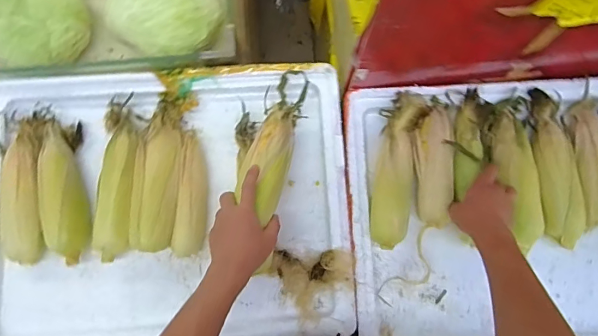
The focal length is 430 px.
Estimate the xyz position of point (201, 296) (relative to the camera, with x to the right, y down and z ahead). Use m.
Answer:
(-0.118, 0.154, 0.516)

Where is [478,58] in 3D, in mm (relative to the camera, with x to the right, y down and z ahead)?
(283, -173, 677)

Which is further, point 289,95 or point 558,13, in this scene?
point 289,95

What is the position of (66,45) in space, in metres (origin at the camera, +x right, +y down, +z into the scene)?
(-0.388, -0.206, 0.718)

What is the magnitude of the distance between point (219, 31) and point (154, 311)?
47.2cm

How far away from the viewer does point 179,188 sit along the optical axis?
675mm

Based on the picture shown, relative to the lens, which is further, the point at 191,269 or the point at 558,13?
the point at 191,269

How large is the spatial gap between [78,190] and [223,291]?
0.331m

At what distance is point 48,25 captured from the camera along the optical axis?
705mm

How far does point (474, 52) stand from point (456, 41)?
4.2cm

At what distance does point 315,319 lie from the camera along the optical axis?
2.177 ft

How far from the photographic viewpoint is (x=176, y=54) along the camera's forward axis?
717 mm

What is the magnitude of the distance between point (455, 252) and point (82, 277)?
0.602 meters

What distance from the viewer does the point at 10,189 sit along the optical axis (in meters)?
0.678

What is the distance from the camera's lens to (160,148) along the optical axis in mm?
678

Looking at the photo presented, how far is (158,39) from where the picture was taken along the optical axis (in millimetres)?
703

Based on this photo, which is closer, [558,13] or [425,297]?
[558,13]

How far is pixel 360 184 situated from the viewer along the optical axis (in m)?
0.709

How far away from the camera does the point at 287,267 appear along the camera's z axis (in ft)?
2.275

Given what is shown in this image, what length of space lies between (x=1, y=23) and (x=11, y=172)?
0.819 ft

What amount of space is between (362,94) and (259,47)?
843 mm
